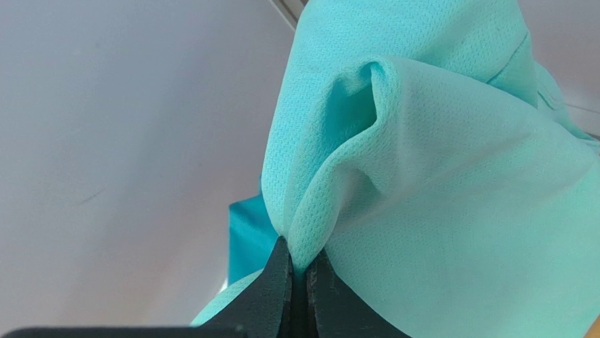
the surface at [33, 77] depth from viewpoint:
33.7cm
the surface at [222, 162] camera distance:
48.6cm
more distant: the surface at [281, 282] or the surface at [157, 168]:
The surface at [157, 168]
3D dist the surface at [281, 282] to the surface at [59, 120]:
33.2cm
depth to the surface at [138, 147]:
41.3cm
